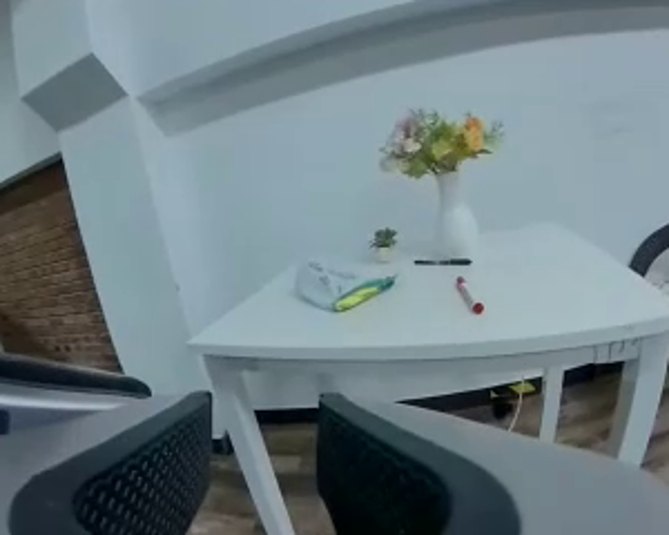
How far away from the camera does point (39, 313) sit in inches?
53.89

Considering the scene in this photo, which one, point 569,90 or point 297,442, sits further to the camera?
point 297,442

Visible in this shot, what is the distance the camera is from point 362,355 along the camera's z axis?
48.6cm

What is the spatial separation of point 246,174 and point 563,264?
3.185ft

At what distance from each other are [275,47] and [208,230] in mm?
696

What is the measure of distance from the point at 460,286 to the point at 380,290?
152 mm

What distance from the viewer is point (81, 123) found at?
3.048 feet

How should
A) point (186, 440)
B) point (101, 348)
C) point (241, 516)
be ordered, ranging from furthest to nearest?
1. point (101, 348)
2. point (241, 516)
3. point (186, 440)

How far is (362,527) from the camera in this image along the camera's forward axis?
87 mm

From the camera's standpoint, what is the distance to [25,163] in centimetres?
103.5

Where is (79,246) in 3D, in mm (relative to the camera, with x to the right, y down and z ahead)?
(-1150, -75, 1254)

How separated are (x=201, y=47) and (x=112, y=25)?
348 mm

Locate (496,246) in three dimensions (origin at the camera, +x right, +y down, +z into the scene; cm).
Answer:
(38.8, -4.5, 79.2)

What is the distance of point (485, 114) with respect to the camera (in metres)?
1.03

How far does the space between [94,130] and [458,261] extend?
4.012 ft

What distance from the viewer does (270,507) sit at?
72.5 centimetres

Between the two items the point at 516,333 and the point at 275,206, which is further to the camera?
the point at 275,206

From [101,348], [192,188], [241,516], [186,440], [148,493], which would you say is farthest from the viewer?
[101,348]

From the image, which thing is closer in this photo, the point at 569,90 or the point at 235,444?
the point at 235,444

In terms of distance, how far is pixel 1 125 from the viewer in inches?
38.82

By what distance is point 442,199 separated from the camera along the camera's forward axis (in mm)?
758

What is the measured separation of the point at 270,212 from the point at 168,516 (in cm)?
113.5

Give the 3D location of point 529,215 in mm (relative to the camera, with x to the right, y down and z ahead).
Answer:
(682, -167, 1118)
